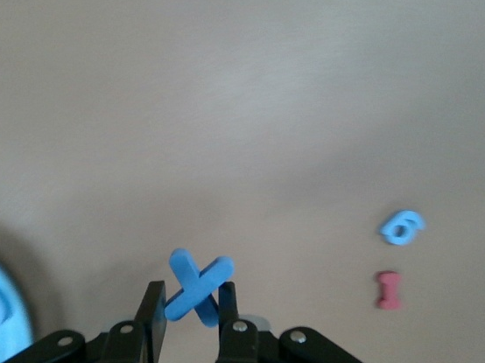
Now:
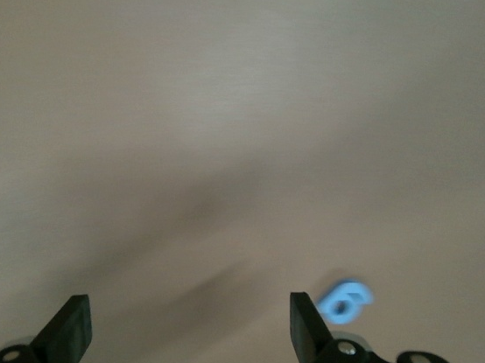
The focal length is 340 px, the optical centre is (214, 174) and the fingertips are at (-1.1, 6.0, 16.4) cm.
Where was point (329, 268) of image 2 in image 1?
[387, 202]
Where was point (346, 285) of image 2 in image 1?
[403, 213]
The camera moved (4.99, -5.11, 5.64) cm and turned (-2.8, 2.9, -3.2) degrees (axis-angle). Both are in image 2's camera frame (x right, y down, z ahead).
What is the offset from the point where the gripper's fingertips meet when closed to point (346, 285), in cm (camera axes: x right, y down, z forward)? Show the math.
In image 1: (403, 213)
Lens distortion: small
With the camera's turn undone = (403, 213) rotated by (2.8, -2.9, 3.2) degrees = (378, 205)
Parallax in y = 205 - 285 = -80 px
Pixels from centre = 205 - 174 = 31 px
Depth = (focal length · move down - pixels from centre · move ahead) / parallax = (340 · (-5.11) - 31 · 5.64) / (-80) = (-1737.4 - 174.84) / (-80) = -1912.24 / (-80) = 23.9 cm
Right of the camera = (x - centre x) · depth / focal length = (346 - 214) · 23.9 / 340 = 9.3 cm
Down from the camera = (y - centre y) · depth / focal length = (285 - 174) · 23.9 / 340 = 7.8 cm
Offset = (right, down, depth) - fingertips = (9.3, 7.8, 23.9) - (-1.1, 6.0, 16.4) = (10.4, 1.8, 7.5) cm
Would closing now pinch that exact spot? no
